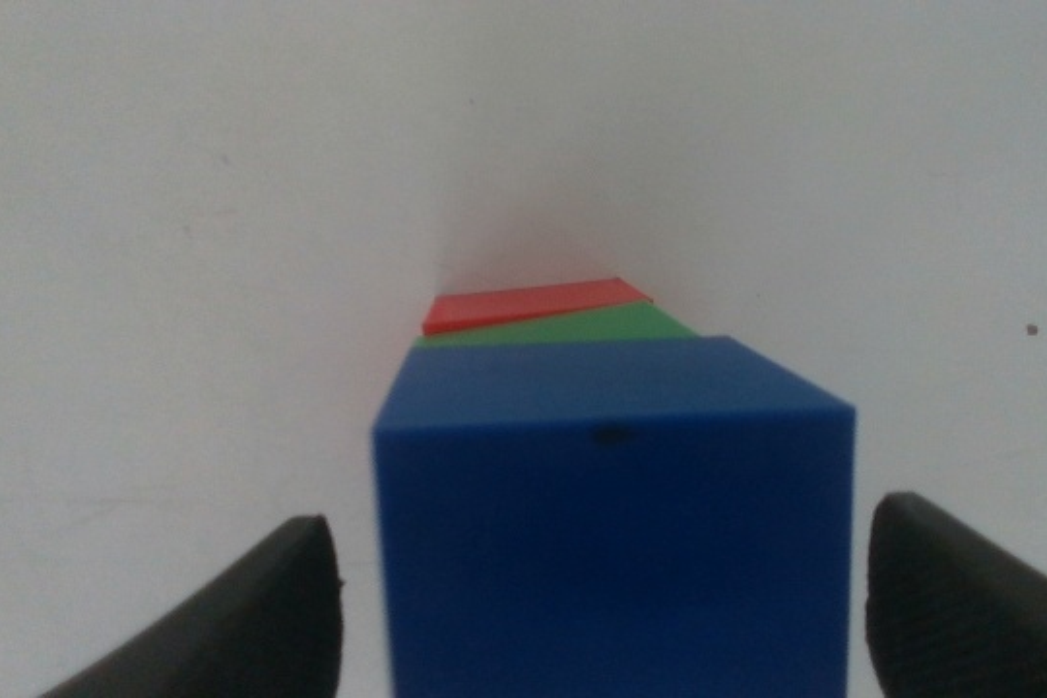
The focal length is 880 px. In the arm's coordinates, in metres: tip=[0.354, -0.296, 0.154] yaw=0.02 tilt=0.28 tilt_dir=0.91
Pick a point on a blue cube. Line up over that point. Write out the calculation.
Blue cube: pixel (613, 475)
Going straight down, the gripper lands at: (611, 572)
Offset right in the image ≈ 0.000 m
Offset up in the image ≈ 0.013 m
Image right, in the arm's axes = (cos(yaw), sin(yaw)) = (cos(0.02), sin(0.02)) = (1.000, 0.020)
Image up, in the arm's axes = (-sin(yaw), cos(yaw)) = (-0.020, 1.000)
Move = offset right × image right + offset up × image up = 0.000 × (1.000, 0.020) + 0.013 × (-0.020, 1.000) = (0.000, 0.013) m
Goal = tip + move = (0.354, -0.296) + (0.000, 0.013) = (0.354, -0.283) m
Length of the move = √(0.000² + 0.013²) = 0.013 m
Lined up already (within 0.02 m)? 0.013 < 0.02, so yes
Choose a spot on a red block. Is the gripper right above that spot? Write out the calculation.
Red block: pixel (462, 311)
Going straight down, the gripper lands at: (611, 572)
Offset right in the image ≈ -0.015 m
Offset up in the image ≈ 0.025 m
Image right, in the arm's axes = (cos(yaw), sin(yaw)) = (cos(0.02), sin(0.02)) = (1.000, 0.020)
Image up, in the arm's axes = (-sin(yaw), cos(yaw)) = (-0.020, 1.000)
Move = offset right × image right + offset up × image up = -0.015 × (1.000, 0.020) + 0.025 × (-0.020, 1.000) = (-0.015, 0.025) m
Goal = tip + move = (0.354, -0.296) + (-0.015, 0.025) = (0.339, -0.271) m
Length of the move = √((-0.015)² + 0.025²) = 0.029 m
Lined up (within 0.02 m)? 0.029 ≥ 0.02, so no
